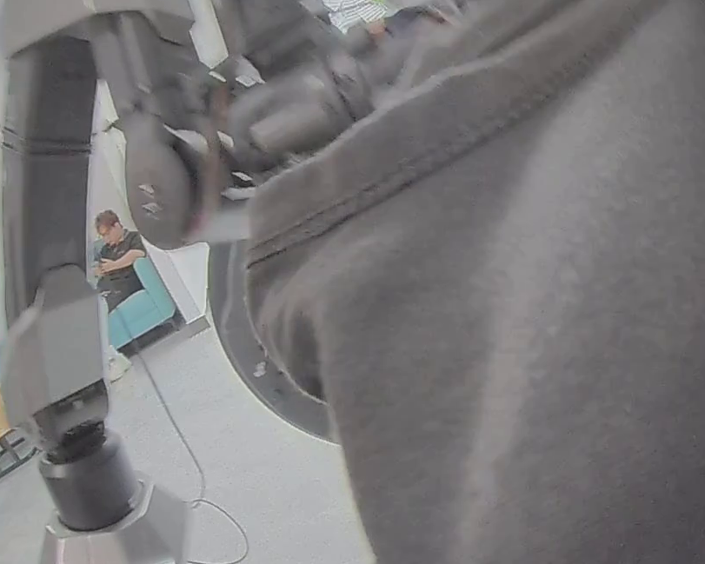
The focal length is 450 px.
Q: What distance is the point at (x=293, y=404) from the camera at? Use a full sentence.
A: From the lens, the point at (x=293, y=404) is about 56.8 cm away.
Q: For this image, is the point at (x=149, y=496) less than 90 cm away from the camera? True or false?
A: true
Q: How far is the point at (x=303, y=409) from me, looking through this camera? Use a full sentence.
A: The point at (x=303, y=409) appears at a camera distance of 57.0 cm.
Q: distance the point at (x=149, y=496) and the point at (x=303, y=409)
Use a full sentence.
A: The distance separating the point at (x=149, y=496) and the point at (x=303, y=409) is roughly 20.6 cm.
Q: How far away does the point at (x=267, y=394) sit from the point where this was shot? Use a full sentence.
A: The camera is separated from the point at (x=267, y=394) by 56.2 cm.
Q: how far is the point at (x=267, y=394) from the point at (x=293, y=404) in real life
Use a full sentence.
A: In the real scene, the point at (x=293, y=404) and the point at (x=267, y=394) are separated by 3.3 cm, point to point.
